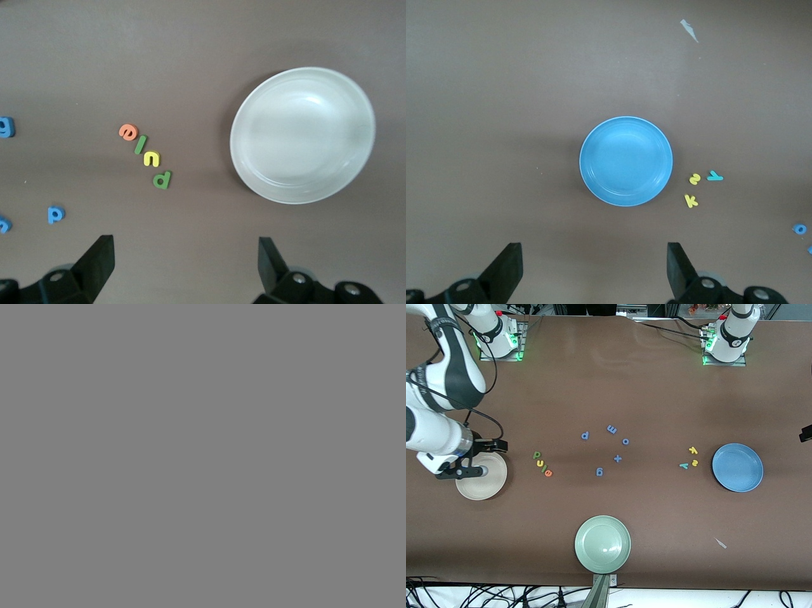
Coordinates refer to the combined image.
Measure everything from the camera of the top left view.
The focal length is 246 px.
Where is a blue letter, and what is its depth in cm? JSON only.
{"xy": [6, 126], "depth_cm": 37.7}
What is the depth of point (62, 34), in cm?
34.3
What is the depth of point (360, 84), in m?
0.340
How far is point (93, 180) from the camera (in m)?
0.410
